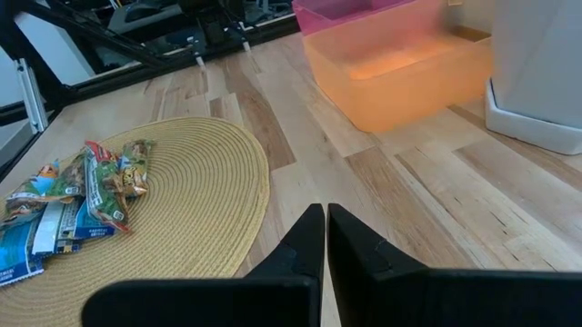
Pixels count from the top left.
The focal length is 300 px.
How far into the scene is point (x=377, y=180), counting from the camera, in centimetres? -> Point (x=377, y=180) sits about 26.4 cm away.
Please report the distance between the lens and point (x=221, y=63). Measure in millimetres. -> Estimated at 618 mm.
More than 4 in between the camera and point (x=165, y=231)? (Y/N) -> Y
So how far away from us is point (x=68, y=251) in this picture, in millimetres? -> Close to 272 mm.
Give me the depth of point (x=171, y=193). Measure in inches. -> Approximately 12.4 in.
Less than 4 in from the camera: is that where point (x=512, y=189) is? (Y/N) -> N
